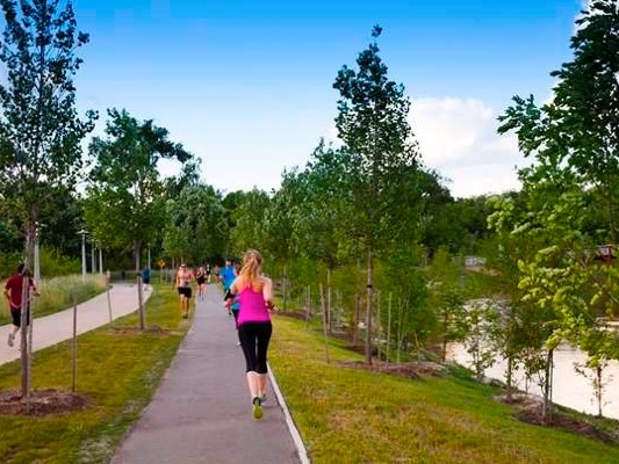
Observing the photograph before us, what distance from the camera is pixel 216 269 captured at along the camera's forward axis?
6579cm

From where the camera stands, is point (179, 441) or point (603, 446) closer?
point (179, 441)

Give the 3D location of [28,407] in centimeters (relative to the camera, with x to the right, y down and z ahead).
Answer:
(-389, 244, 953)

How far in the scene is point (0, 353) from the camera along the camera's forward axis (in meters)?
16.1

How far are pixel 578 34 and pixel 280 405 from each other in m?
6.34

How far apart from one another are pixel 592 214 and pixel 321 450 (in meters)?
4.37

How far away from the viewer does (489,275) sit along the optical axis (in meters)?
20.6

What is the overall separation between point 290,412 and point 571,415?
1393 centimetres

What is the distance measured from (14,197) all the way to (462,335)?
20.0 meters

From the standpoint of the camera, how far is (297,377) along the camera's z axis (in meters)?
13.1

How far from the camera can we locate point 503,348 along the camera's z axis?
66.5ft

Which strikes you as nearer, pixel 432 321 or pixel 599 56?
pixel 599 56

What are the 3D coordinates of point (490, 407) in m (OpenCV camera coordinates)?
(4.71, 4.58, 18.12)

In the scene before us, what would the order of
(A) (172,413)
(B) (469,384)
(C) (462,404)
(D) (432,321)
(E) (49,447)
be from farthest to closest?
(D) (432,321) > (B) (469,384) > (C) (462,404) > (A) (172,413) > (E) (49,447)

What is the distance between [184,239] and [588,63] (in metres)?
52.5

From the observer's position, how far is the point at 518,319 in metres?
19.4

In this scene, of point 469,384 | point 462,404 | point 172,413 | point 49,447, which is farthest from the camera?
point 469,384

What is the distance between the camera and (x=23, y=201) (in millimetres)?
10487

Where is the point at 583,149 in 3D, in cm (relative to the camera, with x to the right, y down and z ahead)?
(321, -97, 818)

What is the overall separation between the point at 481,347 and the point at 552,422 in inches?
453

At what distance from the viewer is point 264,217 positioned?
3796cm

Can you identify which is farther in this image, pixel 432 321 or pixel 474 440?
pixel 432 321

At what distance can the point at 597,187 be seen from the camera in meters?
8.56
